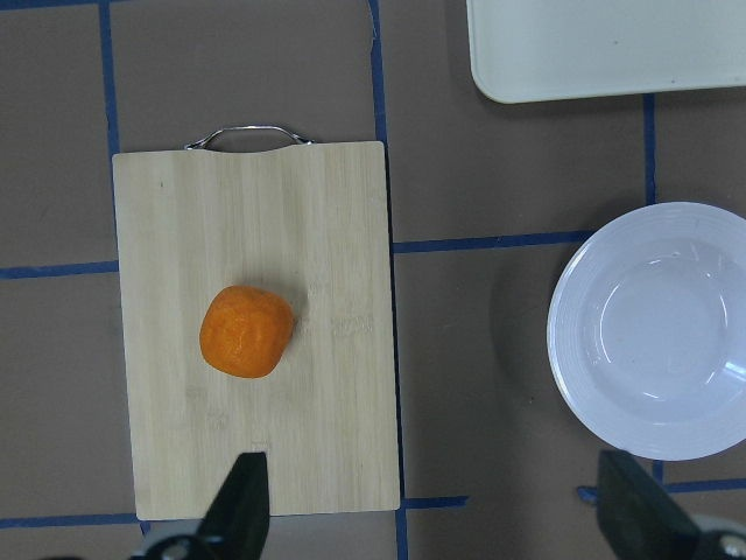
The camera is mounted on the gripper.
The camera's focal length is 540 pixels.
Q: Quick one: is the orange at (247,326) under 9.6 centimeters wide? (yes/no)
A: yes
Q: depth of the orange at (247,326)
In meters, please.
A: The camera sees the orange at (247,326) at a depth of 0.437 meters.
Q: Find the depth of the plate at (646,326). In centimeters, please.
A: The plate at (646,326) sits 49.7 centimeters from the camera.
